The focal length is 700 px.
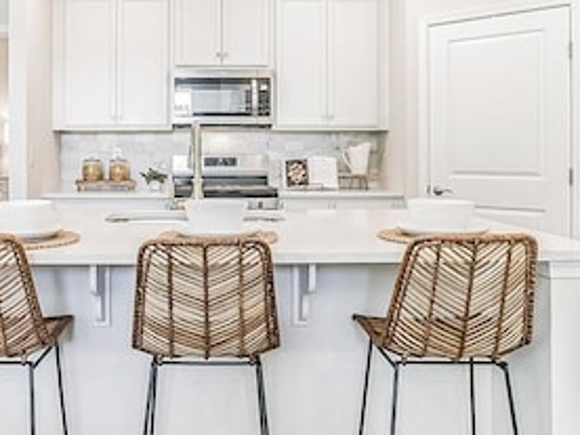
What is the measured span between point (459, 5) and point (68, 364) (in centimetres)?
330

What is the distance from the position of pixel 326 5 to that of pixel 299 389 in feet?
10.8

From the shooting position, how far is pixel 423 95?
15.0 feet

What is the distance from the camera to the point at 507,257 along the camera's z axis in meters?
1.94

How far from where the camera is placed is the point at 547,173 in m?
4.19

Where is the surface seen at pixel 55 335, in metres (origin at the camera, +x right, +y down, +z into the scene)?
(-0.67, 0.34, 1.98)

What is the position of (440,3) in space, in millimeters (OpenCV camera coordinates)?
(928, -1351, 4491)

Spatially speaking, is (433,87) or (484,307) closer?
(484,307)

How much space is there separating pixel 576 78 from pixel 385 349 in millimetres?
2640

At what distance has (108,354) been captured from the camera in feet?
7.52

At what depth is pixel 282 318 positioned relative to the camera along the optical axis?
2.36 meters

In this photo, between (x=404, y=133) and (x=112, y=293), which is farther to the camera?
(x=404, y=133)

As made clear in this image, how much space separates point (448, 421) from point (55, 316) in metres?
1.34

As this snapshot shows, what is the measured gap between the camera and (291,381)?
94.1 inches

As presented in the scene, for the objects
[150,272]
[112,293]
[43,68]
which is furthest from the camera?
[43,68]

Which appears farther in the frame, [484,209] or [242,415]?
[484,209]

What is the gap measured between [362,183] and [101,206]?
6.23ft

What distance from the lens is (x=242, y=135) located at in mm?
5219

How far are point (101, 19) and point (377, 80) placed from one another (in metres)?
2.00

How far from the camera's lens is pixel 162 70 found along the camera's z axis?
4.83 metres

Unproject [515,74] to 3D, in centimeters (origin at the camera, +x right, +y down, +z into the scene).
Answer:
(129, -84, 427)

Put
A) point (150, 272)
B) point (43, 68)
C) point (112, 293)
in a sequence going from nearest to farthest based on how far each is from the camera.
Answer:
point (150, 272) → point (112, 293) → point (43, 68)

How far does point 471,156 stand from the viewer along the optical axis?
445 centimetres
